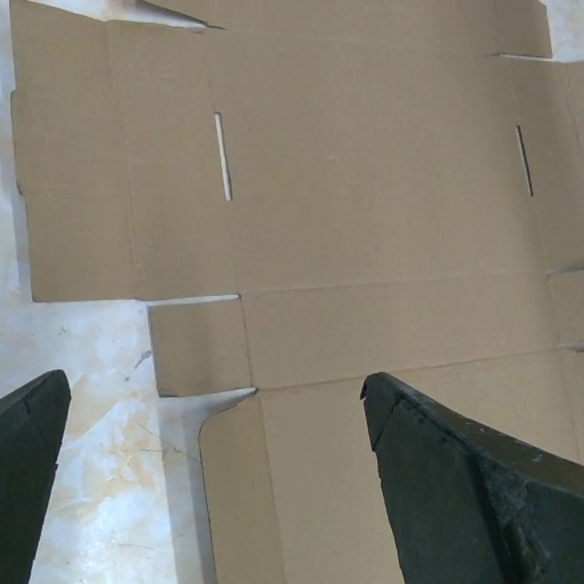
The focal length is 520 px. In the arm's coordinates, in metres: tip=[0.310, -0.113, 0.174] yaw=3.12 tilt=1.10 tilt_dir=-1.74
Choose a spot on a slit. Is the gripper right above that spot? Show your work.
Slit: pixel (219, 120)
Spot straight below the gripper: (149, 409)
Offset right in the picture ≈ 0.039 m
Offset up in the picture ≈ 0.187 m
Picture right, in the arm's axes = (cos(yaw), sin(yaw)) = (cos(3.12), sin(3.12)) = (-1.000, 0.022)
Picture up, in the arm's axes = (-sin(yaw), cos(yaw)) = (-0.022, -1.000)
Move = offset right × picture right + offset up × picture up = 0.039 × (-1.000, 0.022) + 0.187 × (-0.022, -1.000) = (-0.043, -0.186) m
Target = tip + move = (0.310, -0.113) + (-0.043, -0.186) = (0.267, -0.299) m
Distance to move = √((-0.043)² + (-0.186)²) = 0.191 m
Lined up (within 0.02 m)? 0.191 ≥ 0.02, so no
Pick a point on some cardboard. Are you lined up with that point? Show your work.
Cardboard: pixel (430, 190)
Spot straight below the gripper: (149, 409)
Offset right in the picture ≈ 0.203 m
Offset up in the picture ≈ 0.162 m
Picture right, in the arm's axes = (cos(yaw), sin(yaw)) = (cos(3.12), sin(3.12)) = (-1.000, 0.022)
Picture up, in the arm's axes = (-sin(yaw), cos(yaw)) = (-0.022, -1.000)
Move = offset right × picture right + offset up × picture up = 0.203 × (-1.000, 0.022) + 0.162 × (-0.022, -1.000) = (-0.207, -0.158) m
Target = tip + move = (0.310, -0.113) + (-0.207, -0.158) = (0.103, -0.271) m
Distance to move = √((-0.207)² + (-0.158)²) = 0.260 m
Lined up (within 0.02 m)? 0.260 ≥ 0.02, so no
